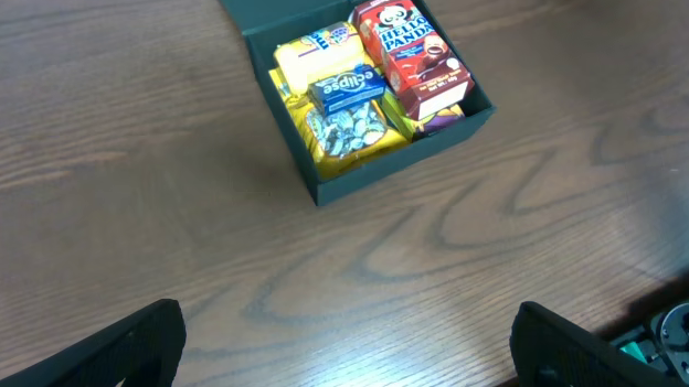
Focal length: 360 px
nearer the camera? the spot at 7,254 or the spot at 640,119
The spot at 7,254.
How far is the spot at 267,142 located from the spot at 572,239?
I'd say 37.1 cm.
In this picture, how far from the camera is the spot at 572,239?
The spot at 572,239 sits about 41.1 cm away.
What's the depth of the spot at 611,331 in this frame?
I'd estimate 38.5 cm.
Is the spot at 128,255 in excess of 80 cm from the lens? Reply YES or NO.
NO.
